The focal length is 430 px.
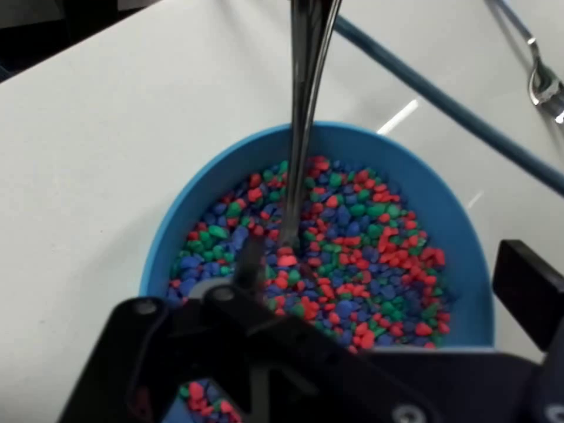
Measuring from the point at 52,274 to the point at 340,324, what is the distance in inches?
5.75

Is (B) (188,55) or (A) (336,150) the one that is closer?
(A) (336,150)

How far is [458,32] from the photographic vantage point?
34.2 cm

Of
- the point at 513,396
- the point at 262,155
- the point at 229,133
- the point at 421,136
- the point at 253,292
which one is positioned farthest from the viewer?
the point at 421,136

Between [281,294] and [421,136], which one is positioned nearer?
[281,294]

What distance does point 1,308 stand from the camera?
0.208m

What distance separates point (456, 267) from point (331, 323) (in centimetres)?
7.6

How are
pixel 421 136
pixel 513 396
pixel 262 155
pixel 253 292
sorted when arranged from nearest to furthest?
pixel 513 396
pixel 253 292
pixel 262 155
pixel 421 136

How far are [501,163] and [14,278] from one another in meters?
0.330

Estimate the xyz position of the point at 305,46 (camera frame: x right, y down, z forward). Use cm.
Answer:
(0.9, -6.3, 16.4)

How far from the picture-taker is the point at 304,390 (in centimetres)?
8.1

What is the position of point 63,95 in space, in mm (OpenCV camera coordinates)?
(-116, -62, 234)

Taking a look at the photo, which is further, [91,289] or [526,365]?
[91,289]

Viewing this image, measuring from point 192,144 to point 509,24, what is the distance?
29.8 centimetres

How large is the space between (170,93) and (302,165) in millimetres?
103

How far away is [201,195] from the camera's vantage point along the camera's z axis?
19.1 centimetres

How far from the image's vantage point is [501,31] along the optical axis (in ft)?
1.180

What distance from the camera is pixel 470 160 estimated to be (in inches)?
12.61

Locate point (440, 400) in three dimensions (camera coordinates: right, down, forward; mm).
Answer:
(30, 36, 80)

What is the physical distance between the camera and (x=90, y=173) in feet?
0.759

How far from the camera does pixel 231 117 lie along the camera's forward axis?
0.263m

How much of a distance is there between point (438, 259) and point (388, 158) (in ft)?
0.208

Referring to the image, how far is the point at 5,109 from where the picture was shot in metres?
0.224
